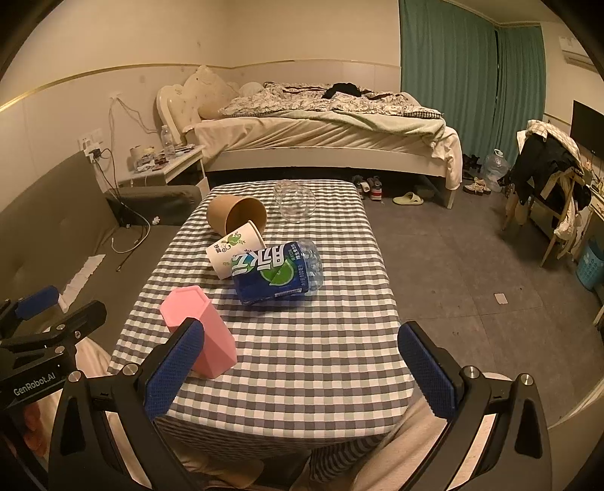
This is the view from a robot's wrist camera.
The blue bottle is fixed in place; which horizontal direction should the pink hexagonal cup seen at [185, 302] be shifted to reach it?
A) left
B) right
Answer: B)
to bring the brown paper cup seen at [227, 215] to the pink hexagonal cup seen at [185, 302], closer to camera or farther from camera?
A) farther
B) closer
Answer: B)
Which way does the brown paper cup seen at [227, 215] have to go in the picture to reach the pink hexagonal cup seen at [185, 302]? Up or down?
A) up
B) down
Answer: B)
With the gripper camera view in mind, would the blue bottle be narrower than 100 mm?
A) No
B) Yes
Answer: B)
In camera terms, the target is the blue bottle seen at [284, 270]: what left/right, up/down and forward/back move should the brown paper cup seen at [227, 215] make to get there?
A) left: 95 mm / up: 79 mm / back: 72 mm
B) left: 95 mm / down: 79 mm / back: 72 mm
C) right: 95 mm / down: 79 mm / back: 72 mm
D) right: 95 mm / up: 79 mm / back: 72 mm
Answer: C)
